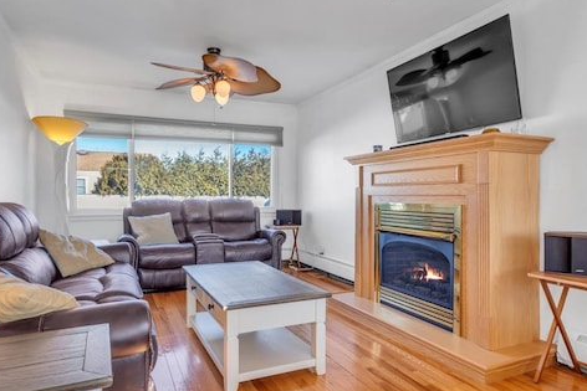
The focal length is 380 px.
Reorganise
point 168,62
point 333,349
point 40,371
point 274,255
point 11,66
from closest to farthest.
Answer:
point 40,371 → point 333,349 → point 11,66 → point 168,62 → point 274,255

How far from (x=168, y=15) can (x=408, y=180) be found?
7.45 ft

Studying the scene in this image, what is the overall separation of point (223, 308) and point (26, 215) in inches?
71.7

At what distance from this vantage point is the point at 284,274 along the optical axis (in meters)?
2.82

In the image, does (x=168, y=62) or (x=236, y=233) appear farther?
(x=236, y=233)

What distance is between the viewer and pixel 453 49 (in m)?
2.93

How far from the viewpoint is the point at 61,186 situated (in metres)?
4.01

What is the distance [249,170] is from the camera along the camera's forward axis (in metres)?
5.75

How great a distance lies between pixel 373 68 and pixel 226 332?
126 inches

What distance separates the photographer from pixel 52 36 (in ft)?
10.7

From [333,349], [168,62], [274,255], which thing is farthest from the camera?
[274,255]

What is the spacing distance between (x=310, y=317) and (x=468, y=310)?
1.12 metres

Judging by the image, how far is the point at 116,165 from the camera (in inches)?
197

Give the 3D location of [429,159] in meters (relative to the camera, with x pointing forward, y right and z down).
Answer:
(2.91, 1.02, -0.27)

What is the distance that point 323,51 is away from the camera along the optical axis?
368 centimetres

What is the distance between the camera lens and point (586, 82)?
7.66 ft

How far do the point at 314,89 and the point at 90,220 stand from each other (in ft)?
10.9

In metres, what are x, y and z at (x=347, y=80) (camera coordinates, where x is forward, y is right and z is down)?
(4.58, 0.64, -1.38)

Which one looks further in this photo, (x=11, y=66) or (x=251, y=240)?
(x=251, y=240)

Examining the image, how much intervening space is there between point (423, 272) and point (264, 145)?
11.1ft

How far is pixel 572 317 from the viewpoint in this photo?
7.98ft

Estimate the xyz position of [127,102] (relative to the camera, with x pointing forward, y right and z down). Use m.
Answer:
(4.92, -2.16, -1.22)

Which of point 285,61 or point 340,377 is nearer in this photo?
point 340,377
